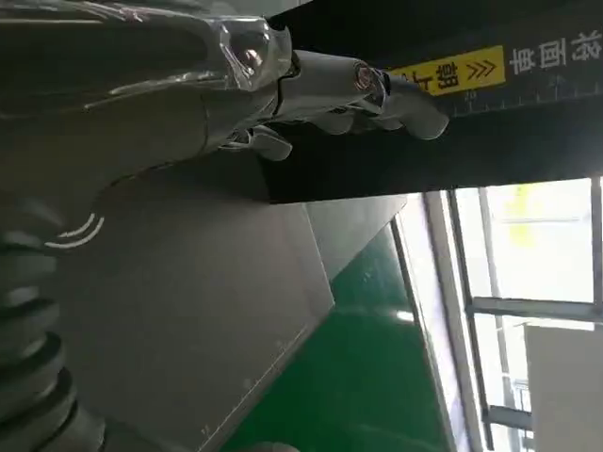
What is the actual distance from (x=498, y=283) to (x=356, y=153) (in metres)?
2.35

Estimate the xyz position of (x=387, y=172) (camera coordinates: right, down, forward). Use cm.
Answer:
(6.4, -4.0, 29.5)

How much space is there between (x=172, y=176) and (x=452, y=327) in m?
2.60

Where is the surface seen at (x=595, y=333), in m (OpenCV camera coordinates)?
(1.475, 0.543, 1.860)

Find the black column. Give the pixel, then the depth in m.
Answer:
(552,109), 0.217 m

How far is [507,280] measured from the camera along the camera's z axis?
2.27 m

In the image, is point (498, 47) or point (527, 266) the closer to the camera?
point (498, 47)

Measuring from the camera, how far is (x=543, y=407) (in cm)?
213.3

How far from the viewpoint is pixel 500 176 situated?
0.817 ft

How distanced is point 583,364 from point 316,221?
86.16 inches

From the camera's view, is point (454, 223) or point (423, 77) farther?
point (454, 223)

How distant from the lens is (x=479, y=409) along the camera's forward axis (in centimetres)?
264.4

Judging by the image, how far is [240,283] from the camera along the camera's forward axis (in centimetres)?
34.4

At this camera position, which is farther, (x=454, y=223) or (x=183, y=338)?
(x=454, y=223)

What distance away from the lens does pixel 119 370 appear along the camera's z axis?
25.0cm

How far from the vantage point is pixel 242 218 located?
1.151 feet

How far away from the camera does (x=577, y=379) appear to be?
1977mm

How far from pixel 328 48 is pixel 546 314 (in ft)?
7.69
